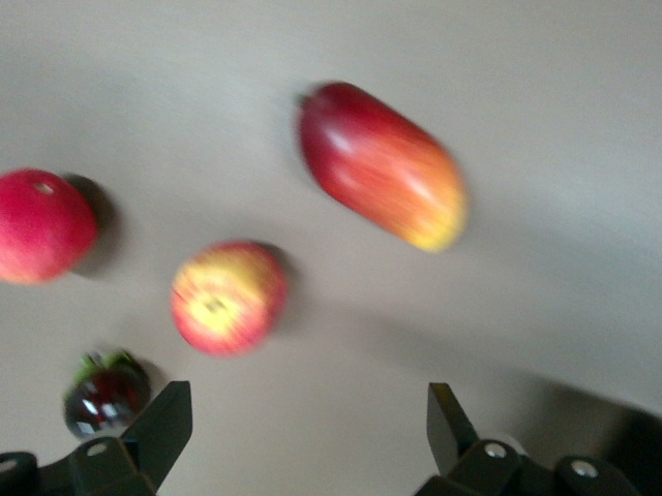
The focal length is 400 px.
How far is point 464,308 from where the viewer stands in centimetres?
28.8

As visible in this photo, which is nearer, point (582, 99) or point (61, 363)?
point (582, 99)

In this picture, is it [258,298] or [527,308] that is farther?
[527,308]

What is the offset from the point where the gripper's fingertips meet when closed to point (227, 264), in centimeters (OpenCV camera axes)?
(-5.5, -5.5, 8.1)

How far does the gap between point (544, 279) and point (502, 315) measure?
1.50 inches

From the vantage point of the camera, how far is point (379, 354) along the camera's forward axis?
30.5cm

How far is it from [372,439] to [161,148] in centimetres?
27.8

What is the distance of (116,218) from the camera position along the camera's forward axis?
307 mm

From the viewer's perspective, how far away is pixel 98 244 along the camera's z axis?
12.40 inches

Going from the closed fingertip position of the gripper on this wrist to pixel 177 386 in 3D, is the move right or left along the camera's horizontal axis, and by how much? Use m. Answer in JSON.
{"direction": "left", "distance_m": 0.046}

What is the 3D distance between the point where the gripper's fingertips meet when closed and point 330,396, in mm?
163

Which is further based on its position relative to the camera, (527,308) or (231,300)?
(527,308)

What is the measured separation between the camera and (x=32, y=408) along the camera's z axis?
14.27 inches

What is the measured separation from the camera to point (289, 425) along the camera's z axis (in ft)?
1.08

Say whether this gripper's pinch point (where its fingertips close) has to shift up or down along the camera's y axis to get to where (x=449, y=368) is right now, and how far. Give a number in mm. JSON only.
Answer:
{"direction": "down", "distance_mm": 25}

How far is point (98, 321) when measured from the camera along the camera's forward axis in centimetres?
33.2

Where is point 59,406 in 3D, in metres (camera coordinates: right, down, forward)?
(-0.248, 0.139, 0.358)

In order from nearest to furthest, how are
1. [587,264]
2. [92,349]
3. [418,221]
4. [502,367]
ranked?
1. [418,221]
2. [587,264]
3. [502,367]
4. [92,349]

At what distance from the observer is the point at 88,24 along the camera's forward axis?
277 mm

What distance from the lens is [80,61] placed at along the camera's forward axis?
0.931ft

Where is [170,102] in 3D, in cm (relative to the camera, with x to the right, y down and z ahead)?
(-11.6, -10.6, 28.1)

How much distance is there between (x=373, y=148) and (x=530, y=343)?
18.5 cm

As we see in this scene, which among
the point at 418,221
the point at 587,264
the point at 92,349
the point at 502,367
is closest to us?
the point at 418,221

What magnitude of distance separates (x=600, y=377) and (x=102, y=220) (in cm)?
39.0

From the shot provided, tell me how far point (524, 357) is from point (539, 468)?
203 mm

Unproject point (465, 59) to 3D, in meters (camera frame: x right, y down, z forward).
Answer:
(0.083, -0.122, 0.251)

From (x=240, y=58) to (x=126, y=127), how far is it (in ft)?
0.33
